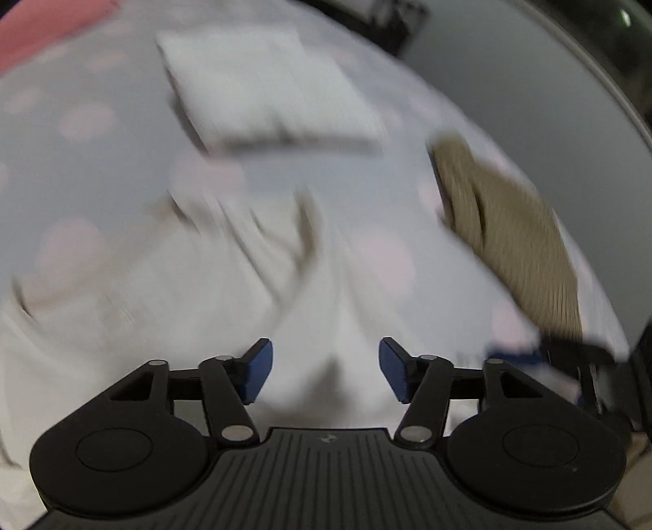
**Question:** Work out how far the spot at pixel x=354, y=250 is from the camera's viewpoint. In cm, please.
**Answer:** The spot at pixel x=354, y=250 sits about 26.1 cm away.

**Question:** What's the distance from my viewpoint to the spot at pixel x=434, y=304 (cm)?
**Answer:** Close to 26.7 cm.

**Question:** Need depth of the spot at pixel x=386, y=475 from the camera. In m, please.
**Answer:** 0.049 m.

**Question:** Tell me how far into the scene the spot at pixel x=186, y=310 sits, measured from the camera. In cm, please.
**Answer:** 18.9 cm from the camera.

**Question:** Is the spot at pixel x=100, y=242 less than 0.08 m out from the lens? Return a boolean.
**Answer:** False

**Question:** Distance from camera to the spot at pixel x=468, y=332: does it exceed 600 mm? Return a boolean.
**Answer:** False

